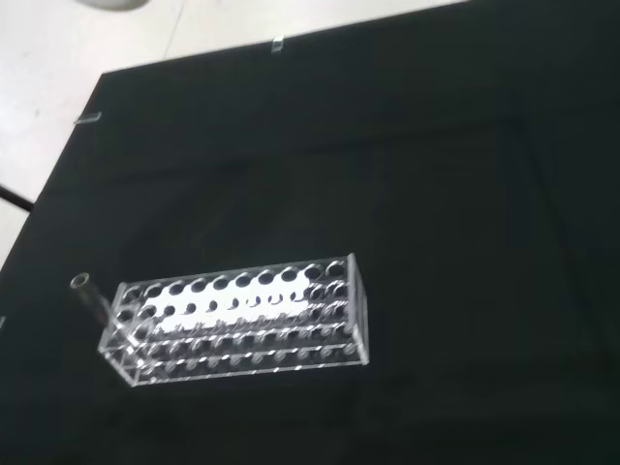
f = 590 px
range to pixel [233, 46] - 45 inches
viewer distance to pixel [235, 84] - 39 inches
nearest pick (pixel [155, 300], pixel [360, 77]) - pixel [155, 300]
direct distance pixel [235, 84]–pixel [155, 300] - 20 inches
